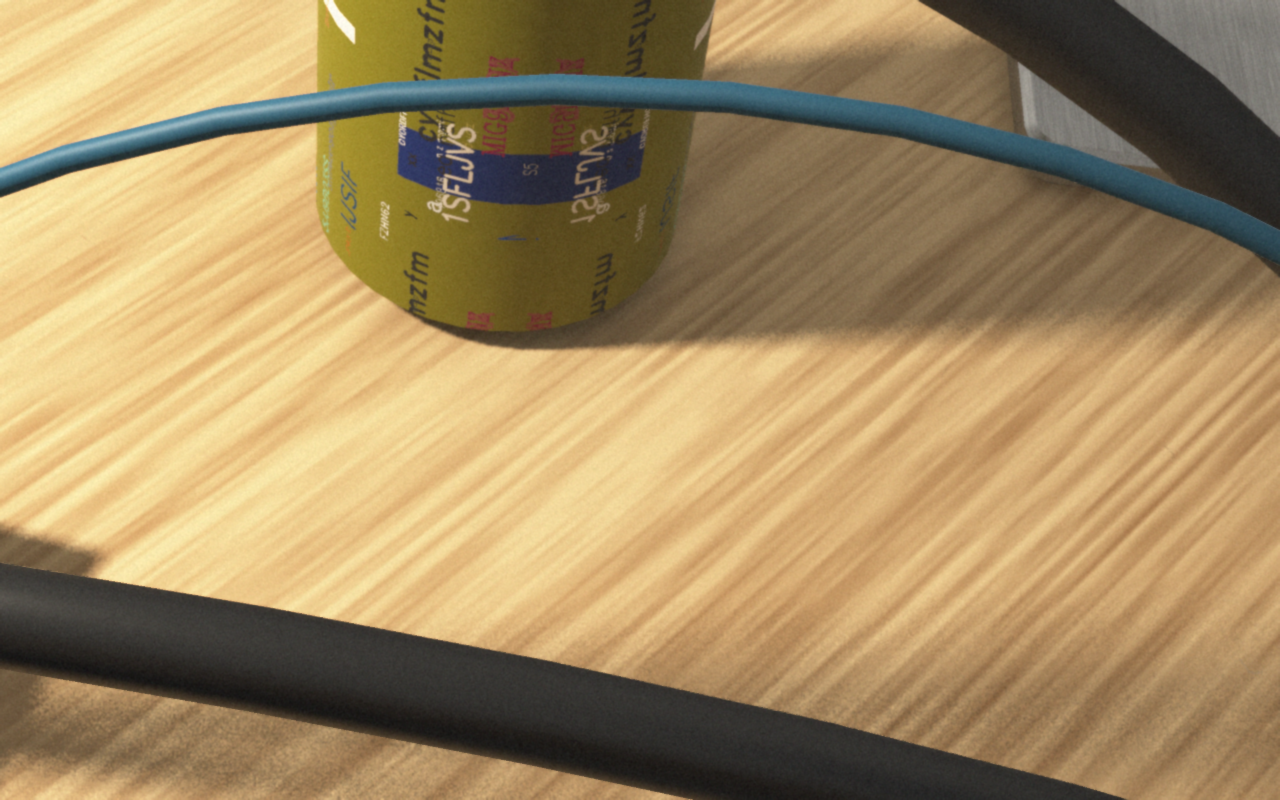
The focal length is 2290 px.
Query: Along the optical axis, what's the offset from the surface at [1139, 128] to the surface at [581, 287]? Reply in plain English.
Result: From the viewpoint, the surface at [581, 287] is farther than the surface at [1139, 128] by approximately 0.156 m.
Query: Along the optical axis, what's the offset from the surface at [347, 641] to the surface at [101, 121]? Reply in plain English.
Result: From the viewpoint, the surface at [101, 121] is farther than the surface at [347, 641] by approximately 0.301 m.
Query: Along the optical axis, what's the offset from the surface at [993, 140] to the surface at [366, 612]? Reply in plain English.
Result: From the viewpoint, the surface at [366, 612] is farther than the surface at [993, 140] by approximately 0.164 m.
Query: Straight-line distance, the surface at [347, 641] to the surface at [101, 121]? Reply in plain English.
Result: The 3D distance between the surface at [347, 641] and the surface at [101, 121] comes to 0.324 m.
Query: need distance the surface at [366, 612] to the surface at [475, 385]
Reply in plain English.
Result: The straight-line distance between the surface at [366, 612] and the surface at [475, 385] is 0.059 m.
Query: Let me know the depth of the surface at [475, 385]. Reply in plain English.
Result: The surface at [475, 385] is at a depth of 0.457 m.
